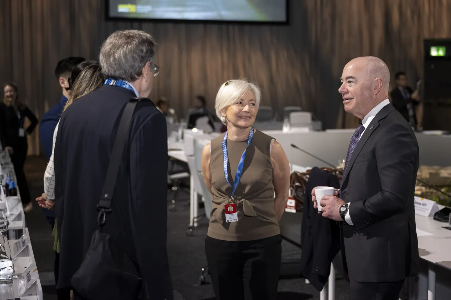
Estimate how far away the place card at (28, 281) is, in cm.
183.0
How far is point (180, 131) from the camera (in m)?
7.42
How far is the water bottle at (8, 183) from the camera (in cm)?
345.9
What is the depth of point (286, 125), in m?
6.12
